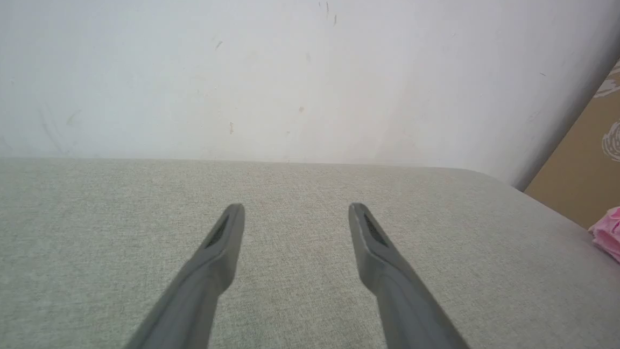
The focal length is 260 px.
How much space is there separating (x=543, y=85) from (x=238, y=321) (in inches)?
38.95

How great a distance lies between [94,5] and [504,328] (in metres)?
0.529

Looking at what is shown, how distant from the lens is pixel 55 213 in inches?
7.79

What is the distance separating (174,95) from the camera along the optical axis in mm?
394

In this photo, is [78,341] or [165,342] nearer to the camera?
[165,342]

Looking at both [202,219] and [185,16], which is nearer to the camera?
[202,219]

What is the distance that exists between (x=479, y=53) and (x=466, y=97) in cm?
10.1

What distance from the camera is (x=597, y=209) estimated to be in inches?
29.26

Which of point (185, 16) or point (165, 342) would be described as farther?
point (185, 16)

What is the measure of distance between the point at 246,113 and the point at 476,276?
38.9 centimetres

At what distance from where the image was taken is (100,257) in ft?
0.556

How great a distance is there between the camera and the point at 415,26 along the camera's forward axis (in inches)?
19.29

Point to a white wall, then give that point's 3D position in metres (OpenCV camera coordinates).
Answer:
(286, 67), at (-0.040, -0.177, 0.438)

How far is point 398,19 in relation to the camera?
0.469 m

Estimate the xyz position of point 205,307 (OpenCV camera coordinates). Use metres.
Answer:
(-0.027, 0.035, 0.069)

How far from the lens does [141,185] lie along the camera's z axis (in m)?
0.257

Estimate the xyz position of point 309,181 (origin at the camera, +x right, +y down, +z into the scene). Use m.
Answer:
(-0.002, 0.009, 0.333)

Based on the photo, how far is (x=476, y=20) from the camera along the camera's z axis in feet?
1.758
